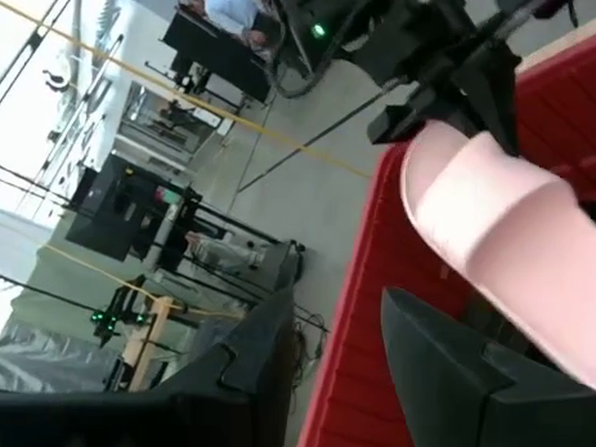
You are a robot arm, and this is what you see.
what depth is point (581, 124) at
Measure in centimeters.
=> roughly 42.2 cm
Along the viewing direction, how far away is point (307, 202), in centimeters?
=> roughly 346.4 cm
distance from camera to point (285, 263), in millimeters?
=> roughly 3080 mm
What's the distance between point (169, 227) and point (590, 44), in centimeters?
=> roughly 258.4 cm
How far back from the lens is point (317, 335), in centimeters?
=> roughly 246.0 cm
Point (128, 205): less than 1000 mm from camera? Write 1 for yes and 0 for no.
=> 0
